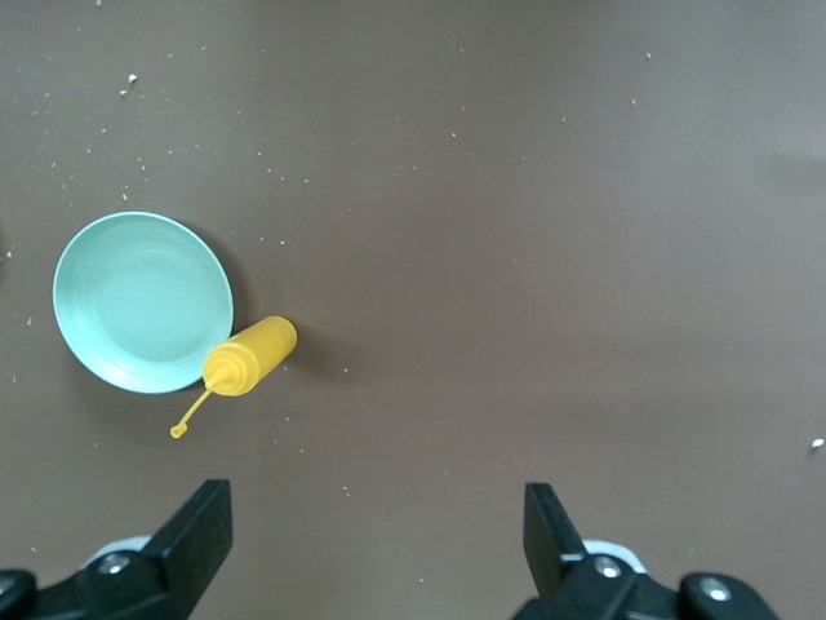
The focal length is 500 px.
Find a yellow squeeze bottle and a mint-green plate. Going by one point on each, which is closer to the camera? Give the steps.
Yellow squeeze bottle: pixel (241, 361), depth ≈ 41.2 cm
Mint-green plate: pixel (142, 296), depth ≈ 55.6 cm
Comparison: 41.2 < 55.6
Closer: yellow squeeze bottle
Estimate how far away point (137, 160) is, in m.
0.53
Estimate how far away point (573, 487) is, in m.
0.58
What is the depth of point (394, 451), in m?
0.58
